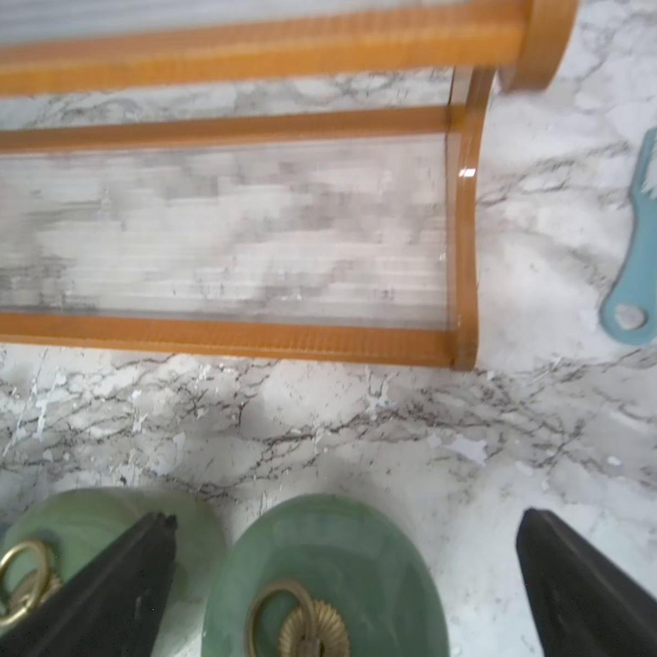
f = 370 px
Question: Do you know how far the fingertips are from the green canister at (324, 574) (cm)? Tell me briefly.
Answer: Straight-line range from the fingertips to the green canister at (324, 574): 3.1 cm.

